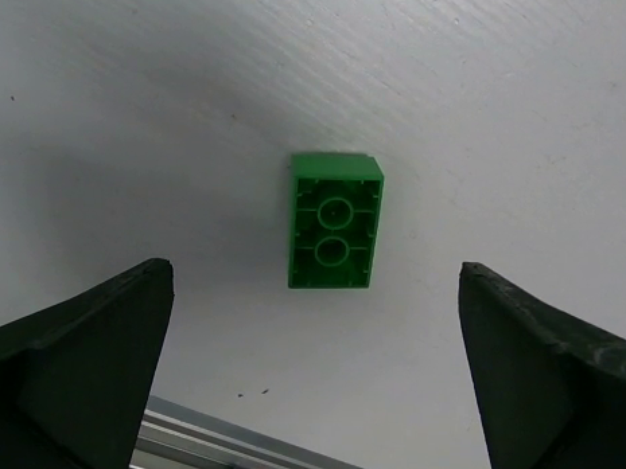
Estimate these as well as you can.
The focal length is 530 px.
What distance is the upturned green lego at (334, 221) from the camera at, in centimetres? 19.2
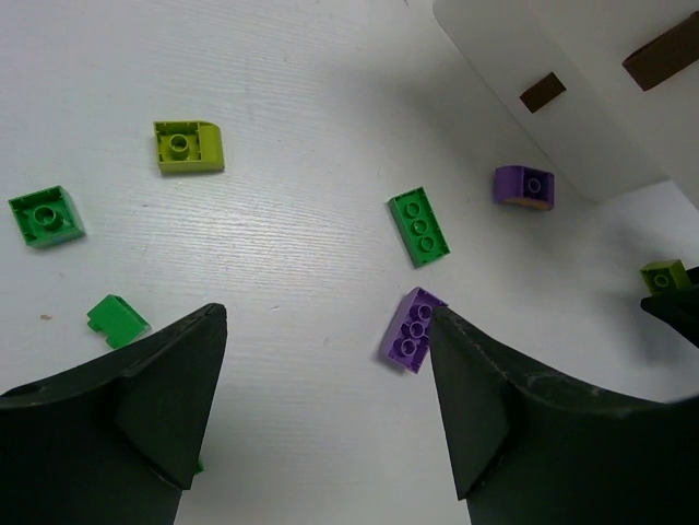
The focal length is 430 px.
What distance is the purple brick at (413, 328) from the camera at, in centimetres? 35.5
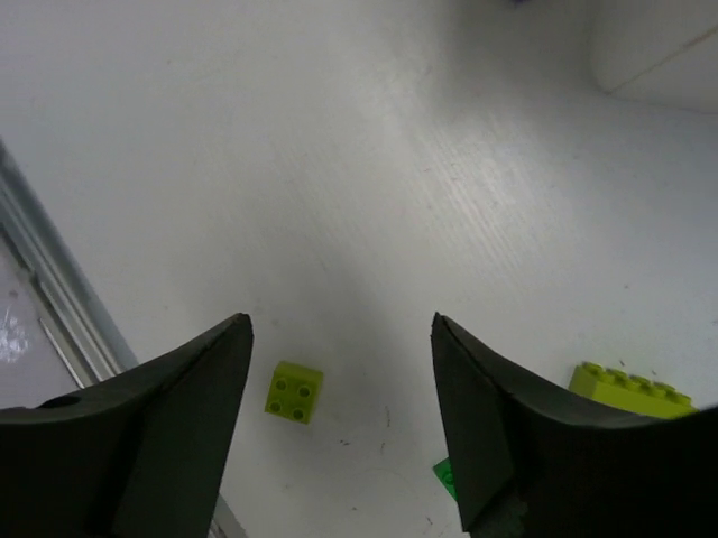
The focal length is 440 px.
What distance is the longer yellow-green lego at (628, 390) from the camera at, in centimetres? 26.1
